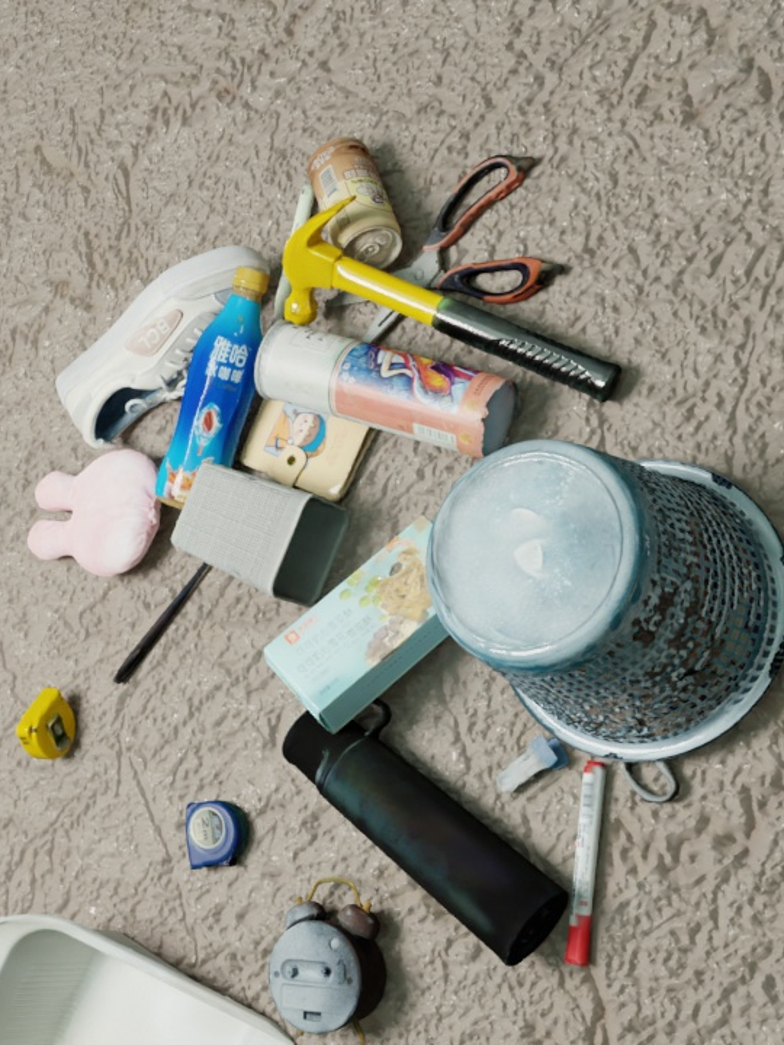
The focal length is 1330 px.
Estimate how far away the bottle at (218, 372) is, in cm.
118.1
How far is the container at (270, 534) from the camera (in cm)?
112.8
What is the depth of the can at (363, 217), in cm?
116.1
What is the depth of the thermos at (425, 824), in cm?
101.2
